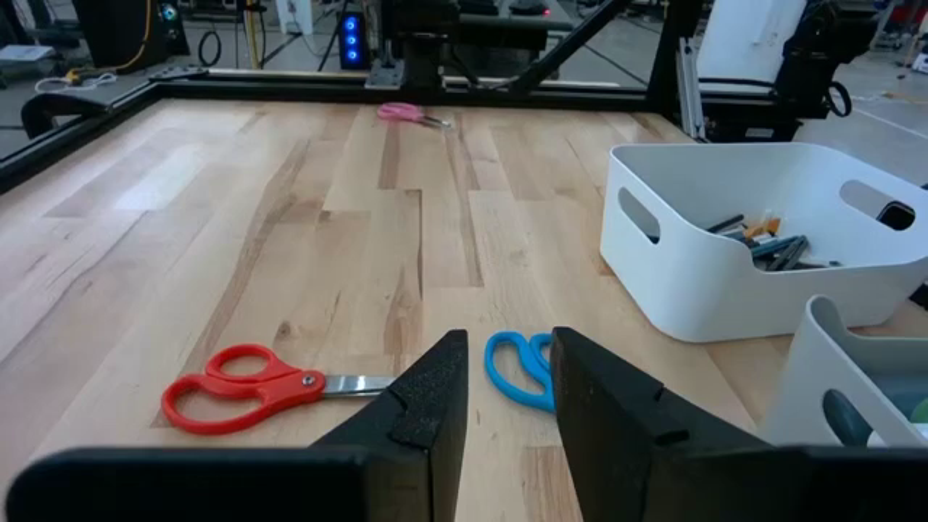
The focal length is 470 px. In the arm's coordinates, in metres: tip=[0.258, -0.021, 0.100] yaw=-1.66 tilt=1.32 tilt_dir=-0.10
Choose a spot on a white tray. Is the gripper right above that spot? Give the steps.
White tray: pixel (696, 276)
Spot straight below the gripper: below the image
Offset right in the image: about 0.123 m
Offset up in the image: about 0.134 m
Image right, in the arm's axes = (cos(yaw), sin(yaw)) = (cos(-1.66), sin(-1.66)) = (-0.089, -0.996)
Image up, in the arm's axes = (-sin(yaw), cos(yaw)) = (0.996, -0.089)
Move = offset right * image right + offset up * image up = 0.123 * (-0.089, -0.996) + 0.134 * (0.996, -0.089) = (0.123, -0.134) m
New position = tip + move = (0.258, -0.021) + (0.123, -0.134) = (0.381, -0.155) m
Length of the move = sqrt(0.123^2 + (-0.134)^2) = 0.182 m
Lined up (within 0.02 m)? 0.182 >= 0.02, so no
